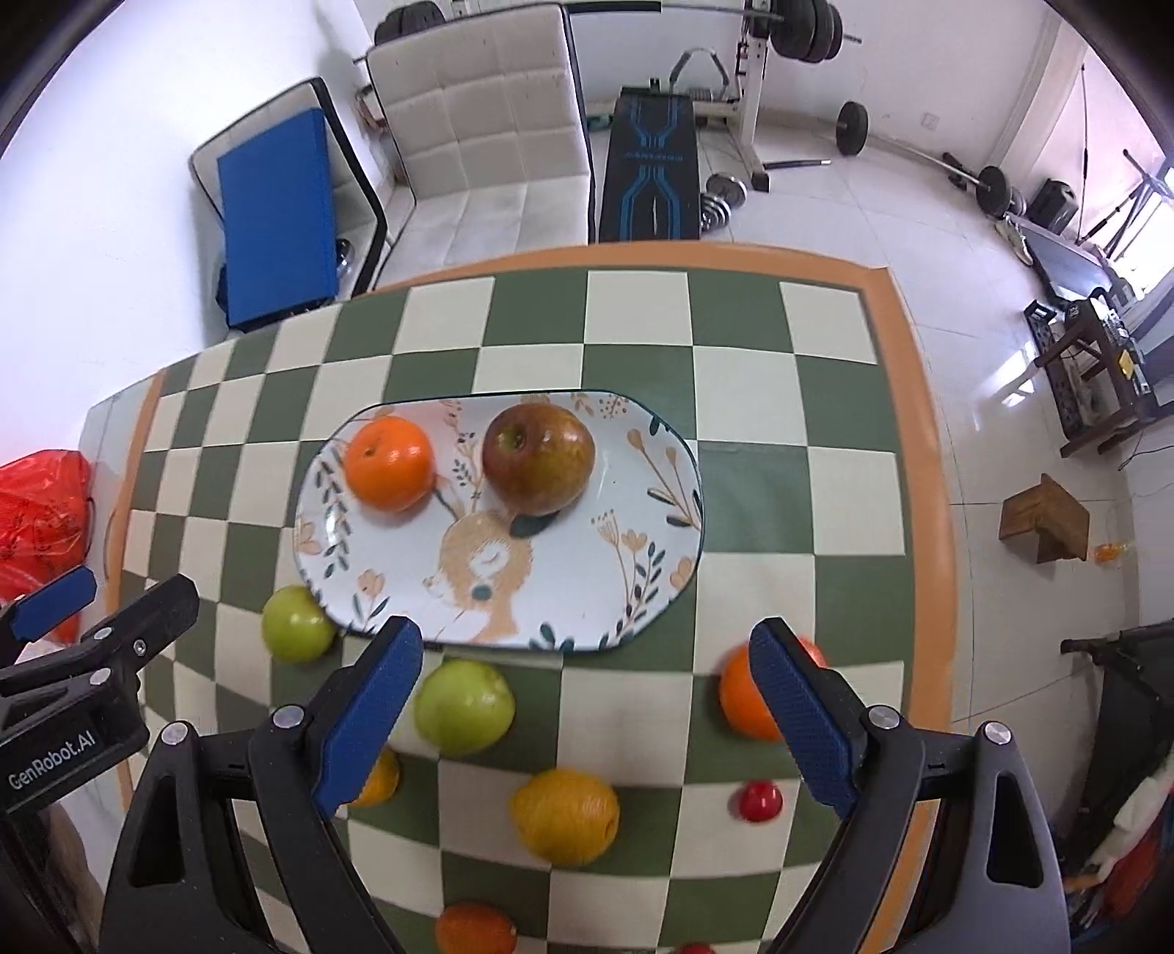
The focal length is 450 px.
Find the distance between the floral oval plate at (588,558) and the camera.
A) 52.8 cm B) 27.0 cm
B
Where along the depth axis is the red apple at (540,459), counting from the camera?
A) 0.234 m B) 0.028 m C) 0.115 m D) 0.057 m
A
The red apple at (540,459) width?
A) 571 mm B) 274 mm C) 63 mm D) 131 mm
C
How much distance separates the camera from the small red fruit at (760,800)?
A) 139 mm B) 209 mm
B
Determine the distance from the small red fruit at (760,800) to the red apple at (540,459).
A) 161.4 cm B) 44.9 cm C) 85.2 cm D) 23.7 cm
D
